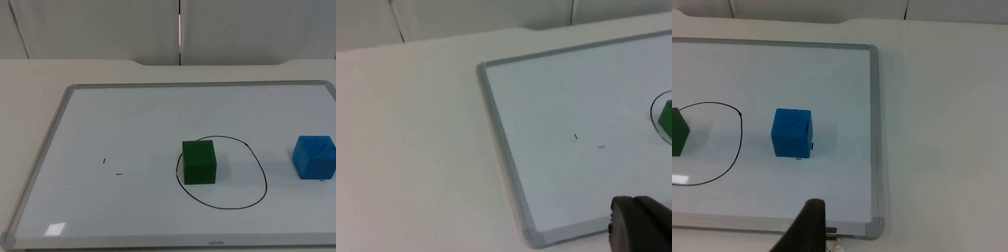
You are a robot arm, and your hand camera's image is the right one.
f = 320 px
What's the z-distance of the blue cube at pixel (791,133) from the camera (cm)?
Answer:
42.7 centimetres
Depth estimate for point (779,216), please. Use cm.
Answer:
40.5 centimetres
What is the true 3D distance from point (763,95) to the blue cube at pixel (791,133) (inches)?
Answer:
6.0 inches
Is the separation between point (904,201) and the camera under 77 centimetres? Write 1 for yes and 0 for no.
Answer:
1
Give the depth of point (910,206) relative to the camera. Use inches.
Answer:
16.4 inches
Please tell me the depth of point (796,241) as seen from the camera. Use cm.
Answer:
8.4 centimetres
